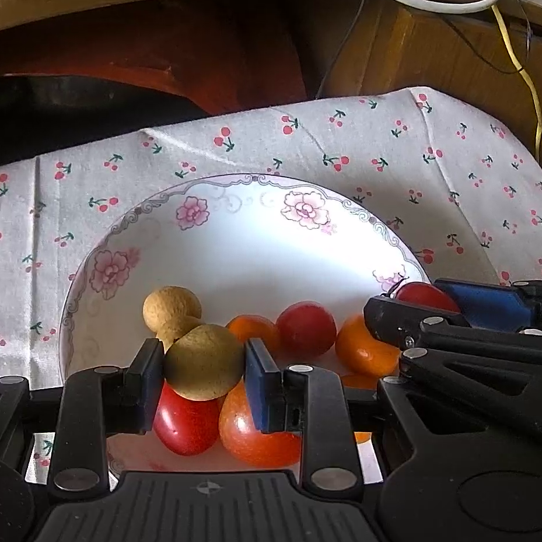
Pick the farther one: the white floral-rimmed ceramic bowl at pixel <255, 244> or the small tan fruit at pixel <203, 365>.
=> white floral-rimmed ceramic bowl
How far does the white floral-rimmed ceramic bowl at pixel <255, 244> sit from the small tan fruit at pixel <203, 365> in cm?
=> 11.2
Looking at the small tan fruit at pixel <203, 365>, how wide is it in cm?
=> 2.8
